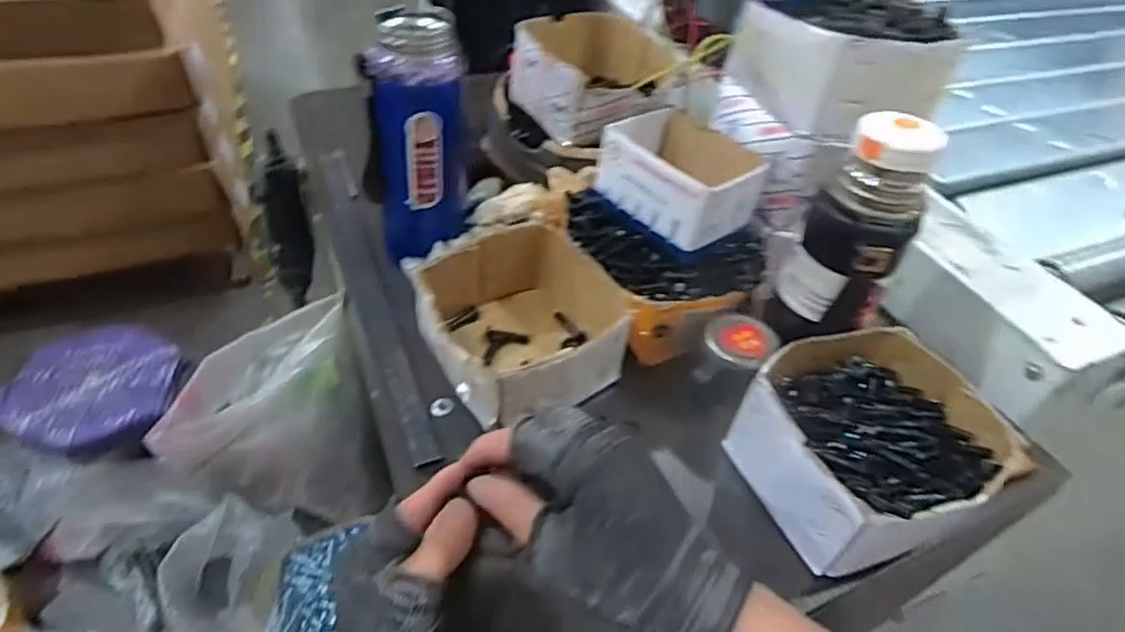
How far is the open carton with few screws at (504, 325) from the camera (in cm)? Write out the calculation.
Opposite edges: (430, 349), (623, 292)
True size ≈ 16.5 cm
Apparent size = sqrt((623 - 430)^2 + (349 - 292)^2) = 201 px
Focal length ≈ 640 px
Distance from the camera = focal length * true size / apparent size = 640 * 16.5 / 201 = 52.5 cm
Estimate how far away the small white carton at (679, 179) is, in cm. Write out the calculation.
Opposite edges: (601, 134), (750, 218)
True size ≈ 14.6 cm
Apparent size = sqrt((750 - 601)^2 + (218 - 134)^2) = 171 px
Distance from the camera = focal length * true size / apparent size = 640 * 14.6 / 171 = 54.6 cm
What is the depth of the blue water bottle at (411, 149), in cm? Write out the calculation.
Opposite edges: (385, 9), (424, 257)
True size ≈ 21.8 cm
Apparent size = sqrt((424 - 385)^2 + (257 - 9)^2) = 251 px
Distance from the camera = focal length * true size / apparent size = 640 * 21.8 / 251 = 55.6 cm
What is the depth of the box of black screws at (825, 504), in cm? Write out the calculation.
Opposite edges: (766, 510), (962, 375)
True size ≈ 17.2 cm
Apparent size = sqrt((962 - 766)^2 + (510 - 375)^2) = 238 px
Distance from the camera = focal length * true size / apparent size = 640 * 17.2 / 238 = 46.3 cm
